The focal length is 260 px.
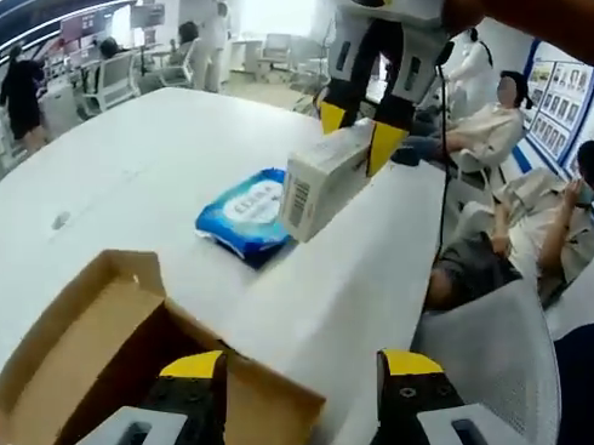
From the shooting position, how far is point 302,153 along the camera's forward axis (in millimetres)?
150

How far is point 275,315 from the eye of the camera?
28.4 centimetres

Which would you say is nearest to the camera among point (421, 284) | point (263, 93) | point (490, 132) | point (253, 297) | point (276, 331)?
point (276, 331)

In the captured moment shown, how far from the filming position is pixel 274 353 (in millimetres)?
250

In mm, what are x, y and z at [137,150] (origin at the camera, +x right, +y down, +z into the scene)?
(-389, -181, 523)

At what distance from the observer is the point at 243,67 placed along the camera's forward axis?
158.07 inches

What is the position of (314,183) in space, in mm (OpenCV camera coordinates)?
(10, -23, 149)

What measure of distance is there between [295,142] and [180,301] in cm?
45.5

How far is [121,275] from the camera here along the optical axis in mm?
262

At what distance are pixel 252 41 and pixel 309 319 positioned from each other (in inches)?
187.98

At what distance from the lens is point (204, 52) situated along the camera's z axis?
273.1cm

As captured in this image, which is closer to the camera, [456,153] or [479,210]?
[479,210]

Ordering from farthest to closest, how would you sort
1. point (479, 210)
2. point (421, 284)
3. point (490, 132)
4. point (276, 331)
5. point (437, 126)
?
point (437, 126) > point (490, 132) > point (479, 210) > point (421, 284) > point (276, 331)

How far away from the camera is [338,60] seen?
0.557 feet

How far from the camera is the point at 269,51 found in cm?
374.3

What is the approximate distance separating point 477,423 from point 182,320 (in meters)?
0.207

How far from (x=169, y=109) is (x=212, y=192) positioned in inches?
20.96

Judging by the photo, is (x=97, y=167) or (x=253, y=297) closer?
(x=253, y=297)

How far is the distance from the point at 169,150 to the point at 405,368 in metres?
0.604

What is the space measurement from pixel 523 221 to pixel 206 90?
3.823 meters

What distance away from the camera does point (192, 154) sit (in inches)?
20.45

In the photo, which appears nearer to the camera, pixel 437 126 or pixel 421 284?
pixel 421 284

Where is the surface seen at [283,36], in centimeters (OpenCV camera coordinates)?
(-25.5, -316.8, 352.2)
